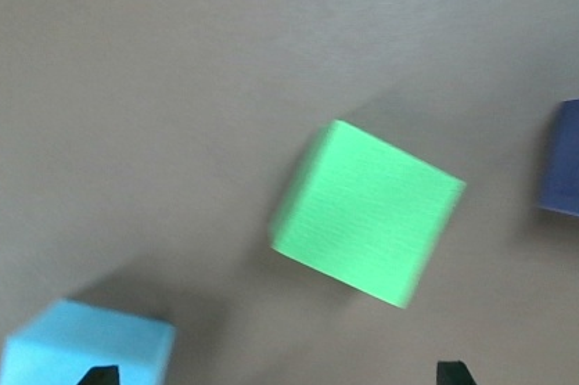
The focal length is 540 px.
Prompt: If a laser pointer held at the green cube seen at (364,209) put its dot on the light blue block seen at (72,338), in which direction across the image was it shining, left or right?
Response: Left

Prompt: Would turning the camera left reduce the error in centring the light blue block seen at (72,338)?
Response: Yes

